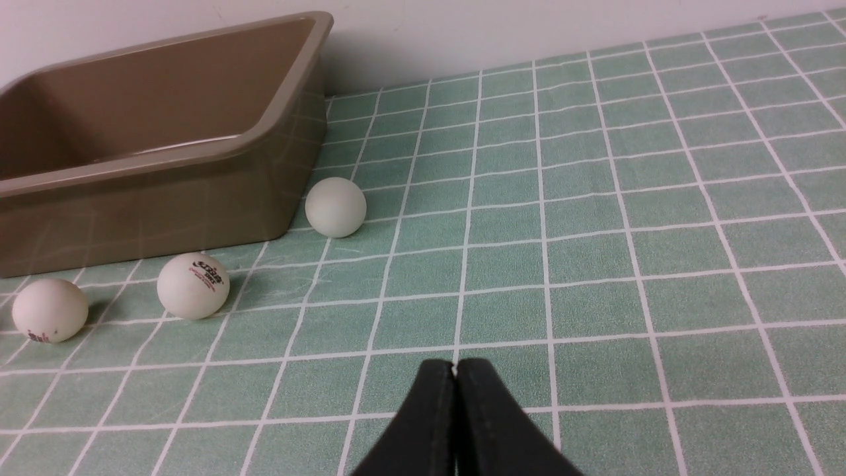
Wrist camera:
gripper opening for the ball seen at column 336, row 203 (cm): 3.9
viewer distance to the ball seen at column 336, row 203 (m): 0.380
